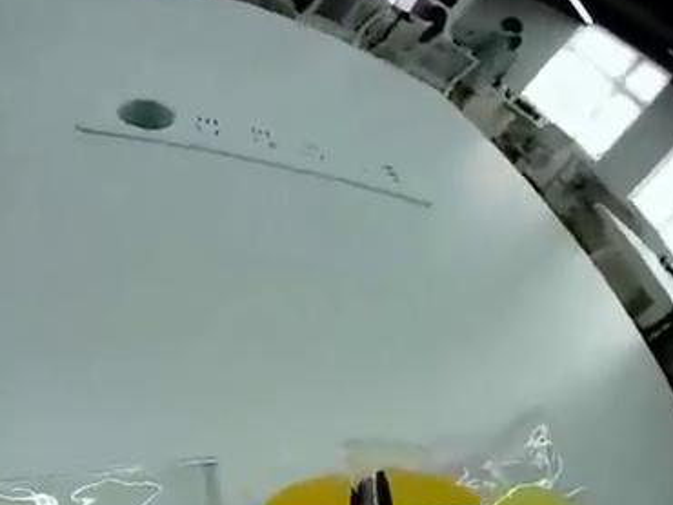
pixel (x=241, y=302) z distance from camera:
16.8 cm
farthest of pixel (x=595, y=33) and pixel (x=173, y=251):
pixel (x=595, y=33)
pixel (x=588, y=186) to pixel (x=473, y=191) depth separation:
341.3 cm
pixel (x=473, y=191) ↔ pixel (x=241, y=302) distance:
37.2 cm
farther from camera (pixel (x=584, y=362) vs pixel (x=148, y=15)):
pixel (x=148, y=15)
